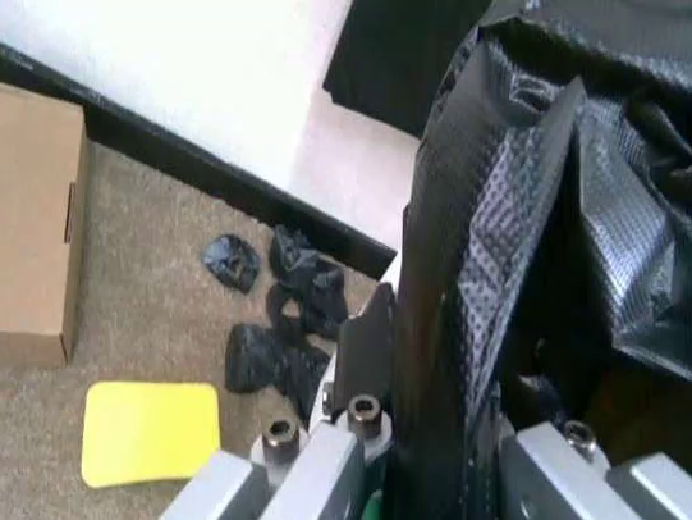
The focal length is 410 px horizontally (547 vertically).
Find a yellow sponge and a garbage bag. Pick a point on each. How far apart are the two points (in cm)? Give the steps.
Yellow sponge: pixel (149, 429), depth ≈ 37.8 cm
Garbage bag: pixel (230, 259), depth ≈ 49.6 cm
Gap in the image plane ≈ 13.4 cm
Depth gap = 49.6 − 37.8 = 11.8 cm
Total distance = √(gap in the image plane² + depth gap²) = √(13.4² + 11.8²) = 17.9 cm
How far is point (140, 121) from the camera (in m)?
0.446
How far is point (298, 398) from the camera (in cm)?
47.5
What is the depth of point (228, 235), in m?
0.502
